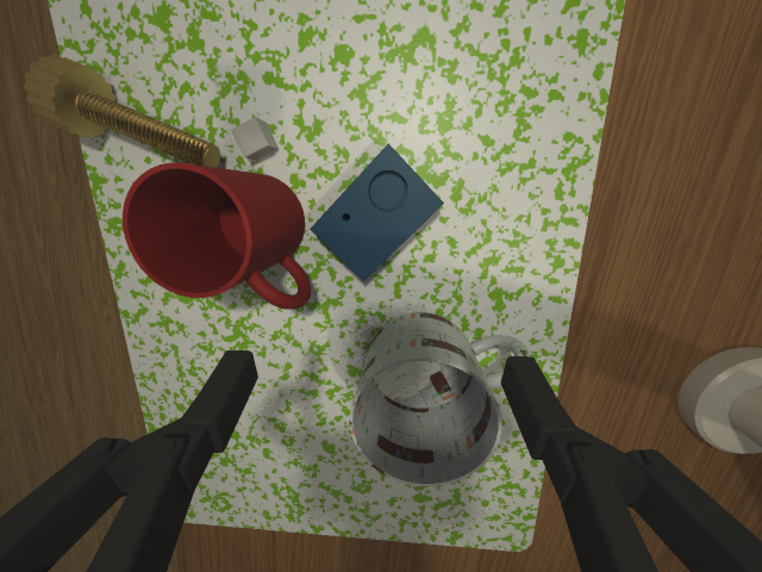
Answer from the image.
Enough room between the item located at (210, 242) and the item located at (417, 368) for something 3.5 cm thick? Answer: yep
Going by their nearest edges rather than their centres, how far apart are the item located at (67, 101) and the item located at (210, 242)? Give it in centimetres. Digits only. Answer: 0.8
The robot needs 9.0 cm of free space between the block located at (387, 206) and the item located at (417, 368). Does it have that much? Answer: nope
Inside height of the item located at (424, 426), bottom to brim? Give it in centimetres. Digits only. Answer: 7.9
